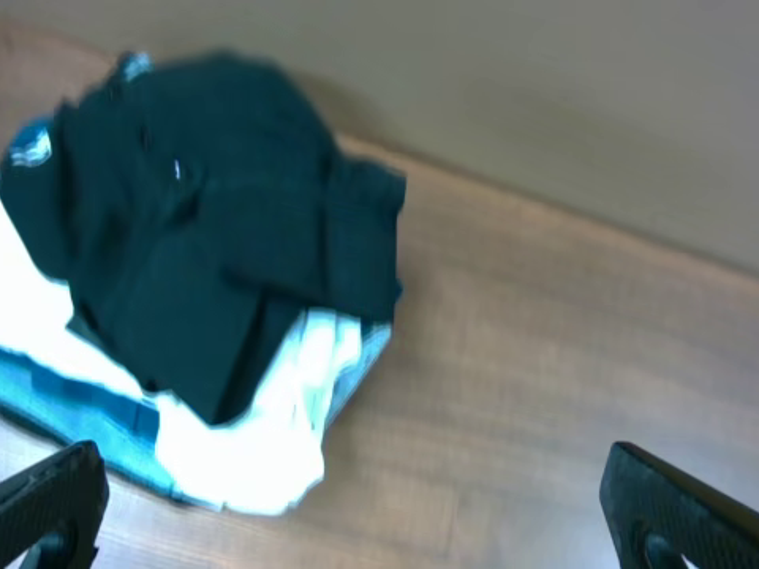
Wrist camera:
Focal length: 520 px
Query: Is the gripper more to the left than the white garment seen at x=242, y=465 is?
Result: No
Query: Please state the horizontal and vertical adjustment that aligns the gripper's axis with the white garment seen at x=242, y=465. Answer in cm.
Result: Move 6.0 centimeters left and 13.1 centimeters down.
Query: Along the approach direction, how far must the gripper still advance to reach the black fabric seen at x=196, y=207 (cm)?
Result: 17.9 centimeters from the fingertips.
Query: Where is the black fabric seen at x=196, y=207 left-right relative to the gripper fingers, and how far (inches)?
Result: 3.2 inches left, approximately.
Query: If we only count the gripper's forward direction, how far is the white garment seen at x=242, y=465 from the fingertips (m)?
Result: The white garment seen at x=242, y=465 is 0.129 meters ahead.
